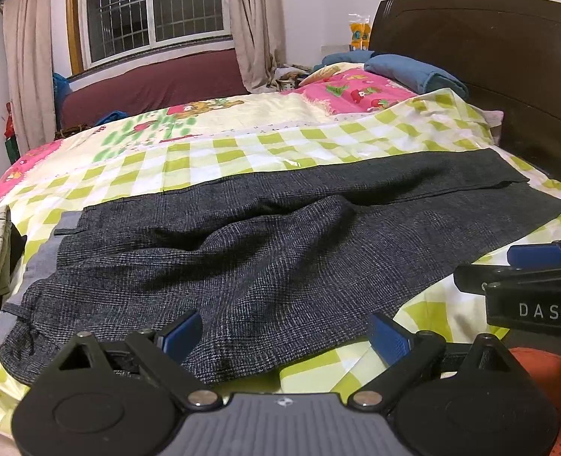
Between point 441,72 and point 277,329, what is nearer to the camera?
point 277,329

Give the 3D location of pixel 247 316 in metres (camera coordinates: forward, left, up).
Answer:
(0.195, 0.024, -0.063)

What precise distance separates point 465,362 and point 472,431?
34 mm

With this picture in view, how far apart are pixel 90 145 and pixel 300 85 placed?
937mm

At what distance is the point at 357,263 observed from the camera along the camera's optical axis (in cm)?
26.4

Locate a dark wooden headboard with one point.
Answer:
(508, 81)

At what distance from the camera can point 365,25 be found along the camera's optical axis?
4.377 feet

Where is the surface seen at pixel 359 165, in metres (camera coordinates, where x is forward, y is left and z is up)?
(0.410, -0.120, 0.096)

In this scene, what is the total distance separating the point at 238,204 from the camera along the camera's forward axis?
0.308 metres

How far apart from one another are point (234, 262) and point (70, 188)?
48.5 cm

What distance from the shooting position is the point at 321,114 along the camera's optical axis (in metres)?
0.803

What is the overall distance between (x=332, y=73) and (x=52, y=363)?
1.337 m

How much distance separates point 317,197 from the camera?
32.5cm

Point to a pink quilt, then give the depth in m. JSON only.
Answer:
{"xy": [357, 89], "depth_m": 0.835}

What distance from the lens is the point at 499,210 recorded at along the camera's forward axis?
316 mm

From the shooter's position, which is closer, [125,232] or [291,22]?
[125,232]

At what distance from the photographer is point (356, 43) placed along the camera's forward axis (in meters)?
1.461

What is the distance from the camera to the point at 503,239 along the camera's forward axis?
0.842ft

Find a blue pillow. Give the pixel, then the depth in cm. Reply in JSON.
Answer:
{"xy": [414, 73], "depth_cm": 70.0}

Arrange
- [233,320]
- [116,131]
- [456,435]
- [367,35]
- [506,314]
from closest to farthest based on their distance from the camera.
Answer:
[456,435] → [506,314] → [233,320] → [116,131] → [367,35]
